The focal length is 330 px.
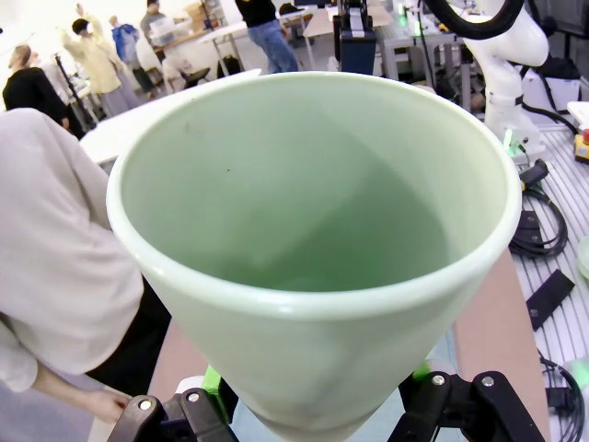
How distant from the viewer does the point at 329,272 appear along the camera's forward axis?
0.502ft

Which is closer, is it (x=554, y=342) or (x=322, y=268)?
(x=322, y=268)

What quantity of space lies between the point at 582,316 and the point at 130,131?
181.2 cm

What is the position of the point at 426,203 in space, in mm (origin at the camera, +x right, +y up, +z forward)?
(44, 12, 108)

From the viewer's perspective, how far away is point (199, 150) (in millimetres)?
105

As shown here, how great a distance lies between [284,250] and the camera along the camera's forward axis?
147 mm

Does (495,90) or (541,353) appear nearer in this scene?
(541,353)

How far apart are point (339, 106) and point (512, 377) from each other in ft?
1.405

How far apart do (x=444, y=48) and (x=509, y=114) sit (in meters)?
1.967

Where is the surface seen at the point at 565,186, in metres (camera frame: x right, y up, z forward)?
(0.745, 0.147, 0.717)

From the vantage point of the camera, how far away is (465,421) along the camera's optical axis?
0.088 m

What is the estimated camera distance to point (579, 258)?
544 mm

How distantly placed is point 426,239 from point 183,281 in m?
0.087

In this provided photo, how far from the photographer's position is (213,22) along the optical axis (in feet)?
11.887

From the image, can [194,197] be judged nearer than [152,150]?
No

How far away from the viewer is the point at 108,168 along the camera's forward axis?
1.302m

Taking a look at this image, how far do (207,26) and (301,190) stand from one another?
461.5cm

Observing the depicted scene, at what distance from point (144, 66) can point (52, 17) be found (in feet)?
8.504

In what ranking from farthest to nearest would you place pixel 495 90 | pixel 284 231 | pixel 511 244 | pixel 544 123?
pixel 544 123 > pixel 495 90 > pixel 511 244 > pixel 284 231

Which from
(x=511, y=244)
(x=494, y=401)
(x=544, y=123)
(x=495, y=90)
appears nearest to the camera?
(x=494, y=401)

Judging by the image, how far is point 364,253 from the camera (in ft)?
0.461

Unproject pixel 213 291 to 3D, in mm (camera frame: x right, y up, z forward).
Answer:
(-15, -9, 57)

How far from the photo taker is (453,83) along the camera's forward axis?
2399 millimetres
